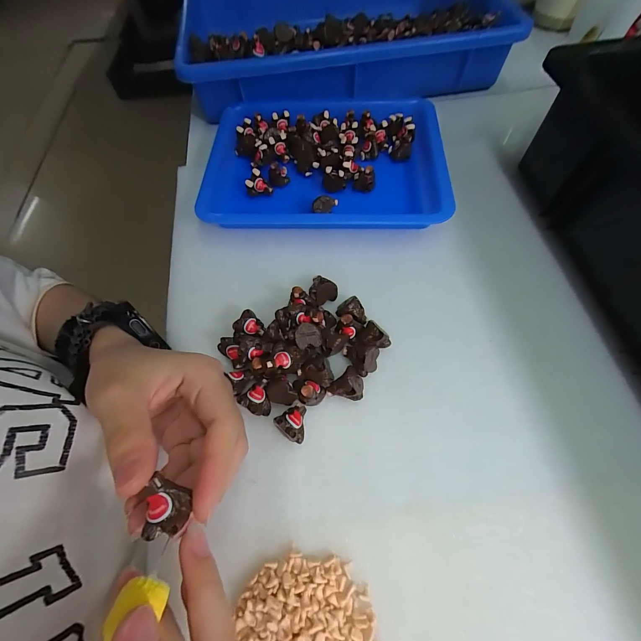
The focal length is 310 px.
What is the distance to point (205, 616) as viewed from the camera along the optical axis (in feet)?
0.388

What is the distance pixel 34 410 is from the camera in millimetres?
170

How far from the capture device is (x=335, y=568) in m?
0.174

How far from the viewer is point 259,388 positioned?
0.687 feet

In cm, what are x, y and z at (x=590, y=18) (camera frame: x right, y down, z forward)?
(34.1, -38.1, 39.5)

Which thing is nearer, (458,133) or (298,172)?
(298,172)

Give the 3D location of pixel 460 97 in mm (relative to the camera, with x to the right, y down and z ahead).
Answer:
(167, -266, 373)

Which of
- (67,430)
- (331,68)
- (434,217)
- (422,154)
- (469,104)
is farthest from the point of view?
(469,104)

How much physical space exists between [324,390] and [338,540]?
0.090 meters

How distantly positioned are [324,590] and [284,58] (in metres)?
0.428

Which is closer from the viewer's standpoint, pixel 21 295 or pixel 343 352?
pixel 343 352

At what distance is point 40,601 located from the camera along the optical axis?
14.2 centimetres

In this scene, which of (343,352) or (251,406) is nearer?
(251,406)

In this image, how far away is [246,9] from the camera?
0.492m

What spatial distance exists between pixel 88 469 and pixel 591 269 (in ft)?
1.374

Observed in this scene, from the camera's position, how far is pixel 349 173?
29.8 cm

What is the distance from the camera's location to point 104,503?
0.182 metres

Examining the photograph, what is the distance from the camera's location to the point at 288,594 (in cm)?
16.5

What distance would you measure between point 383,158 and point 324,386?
0.245 metres

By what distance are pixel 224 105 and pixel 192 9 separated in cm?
24.5

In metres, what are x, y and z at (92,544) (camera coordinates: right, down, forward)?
(-0.123, 0.122, 0.170)

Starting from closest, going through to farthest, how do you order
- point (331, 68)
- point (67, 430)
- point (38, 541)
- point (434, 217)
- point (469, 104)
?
1. point (38, 541)
2. point (67, 430)
3. point (434, 217)
4. point (331, 68)
5. point (469, 104)

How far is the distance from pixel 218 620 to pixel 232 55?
0.436m
